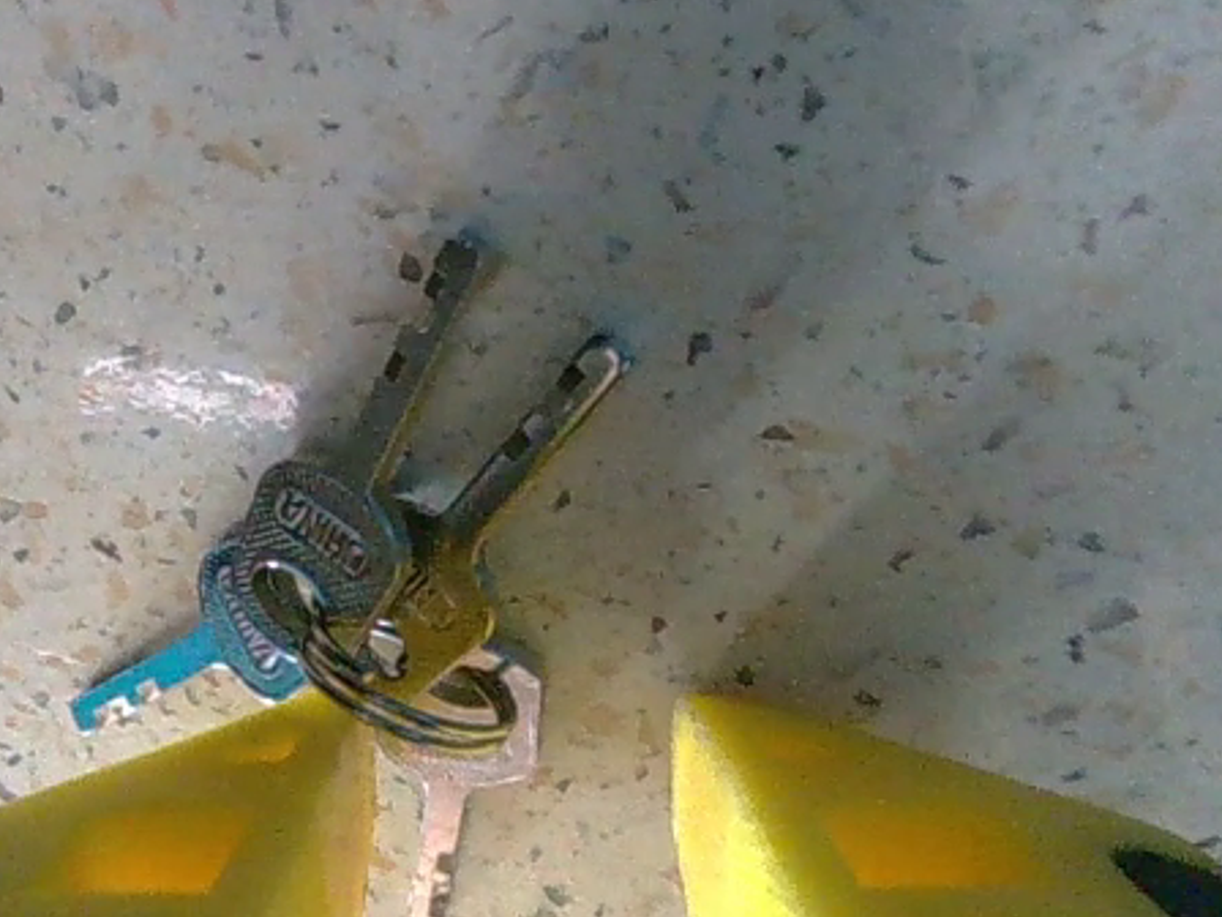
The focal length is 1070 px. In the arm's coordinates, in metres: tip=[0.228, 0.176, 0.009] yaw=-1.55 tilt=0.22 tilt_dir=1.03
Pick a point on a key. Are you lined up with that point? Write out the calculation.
Key: pixel (445, 776)
Spot straight below the gripper: (525, 743)
Gap right in the image ≈ -0.008 m
Gap up in the image ≈ -0.006 m
Image right, in the arm's axes = (cos(yaw), sin(yaw)) = (cos(-1.55), sin(-1.55)) = (0.021, -1.000)
Image up, in the arm's axes = (-sin(yaw), cos(yaw)) = (1.000, 0.021)
Move = gap right × image right + gap up × image up = -0.008 × (0.021, -1.000) + (-0.006) × (1.000, 0.021) = (-0.006, 0.008) m
New position = tip + move = (0.228, 0.176) + (-0.006, 0.008) = (0.222, 0.184) m
Distance to move = √((-0.006)² + 0.008²) = 0.010 m
Lined up (within 0.02 m)? 0.010 < 0.02, so yes
